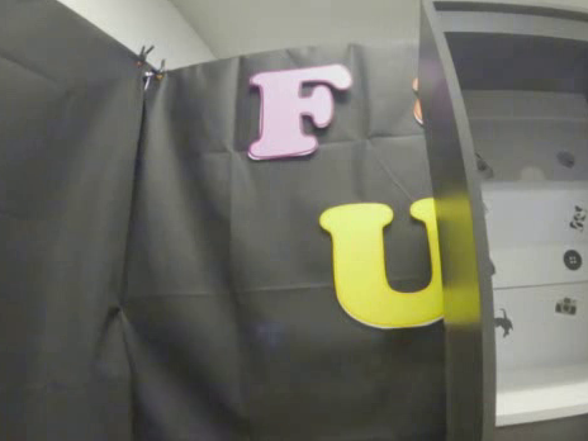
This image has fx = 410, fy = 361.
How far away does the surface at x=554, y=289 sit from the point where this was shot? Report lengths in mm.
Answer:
about 637 mm
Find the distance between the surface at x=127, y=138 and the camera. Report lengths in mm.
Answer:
about 1147 mm
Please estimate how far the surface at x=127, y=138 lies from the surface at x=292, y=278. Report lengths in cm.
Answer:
about 70.5 cm
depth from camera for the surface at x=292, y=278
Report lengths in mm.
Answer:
about 937 mm
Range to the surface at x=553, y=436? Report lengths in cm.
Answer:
about 53.7 cm
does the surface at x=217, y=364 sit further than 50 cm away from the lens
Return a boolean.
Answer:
true
